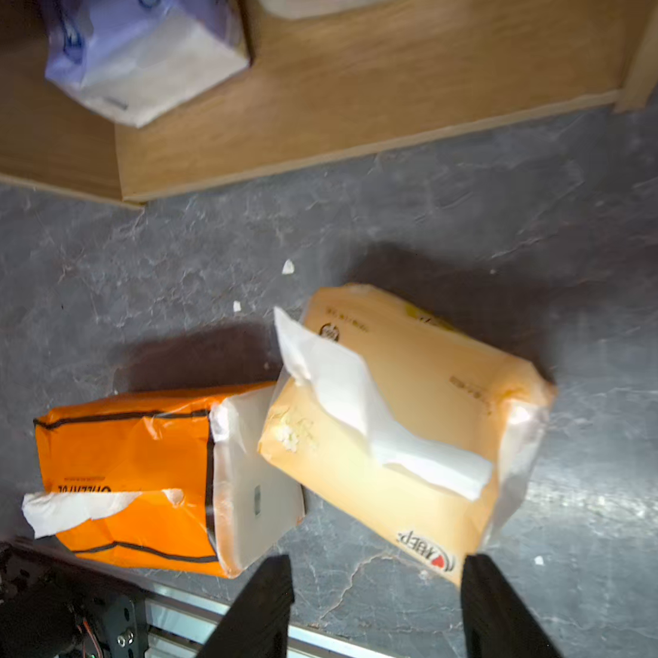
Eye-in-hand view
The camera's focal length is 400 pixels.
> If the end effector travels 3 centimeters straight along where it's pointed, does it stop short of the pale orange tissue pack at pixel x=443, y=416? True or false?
true
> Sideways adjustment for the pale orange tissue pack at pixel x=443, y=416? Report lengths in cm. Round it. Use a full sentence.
With respect to the gripper tips, the lateral displacement of the pale orange tissue pack at pixel x=443, y=416 is 3 centimeters to the right.
